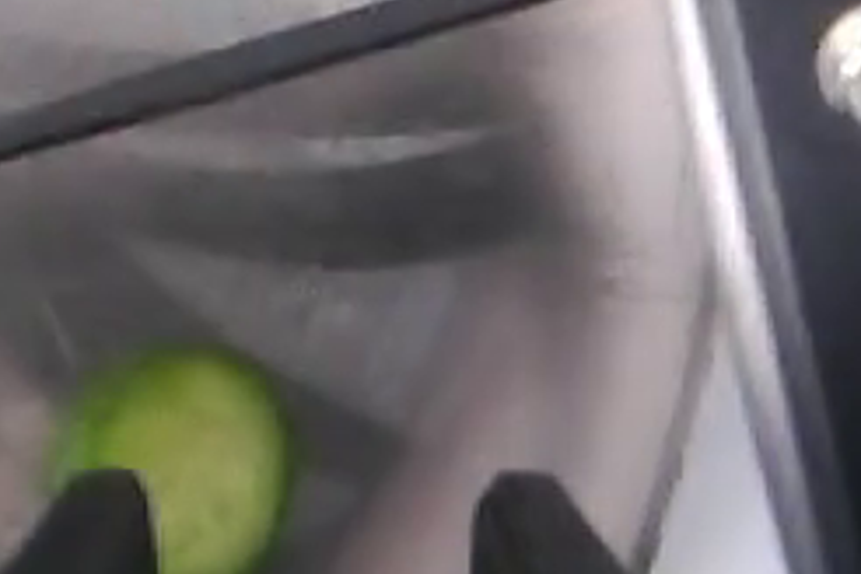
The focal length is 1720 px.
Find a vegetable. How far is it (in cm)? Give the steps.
Position in the image: (187, 418)
Endpoints: (102, 375), (270, 548)
Size in pixels = √((270 - 102)² + (548 - 375)²) = 241 px
Actual size ≈ 2.4 cm
Depth = focal length · actual size / size in pixels = 1720 · 2.4 / 241 = 17.1 cm
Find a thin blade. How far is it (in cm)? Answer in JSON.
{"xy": [397, 22], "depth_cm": 20.6}
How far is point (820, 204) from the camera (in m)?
0.08
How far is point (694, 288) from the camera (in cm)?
20.8
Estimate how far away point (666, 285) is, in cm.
20.7
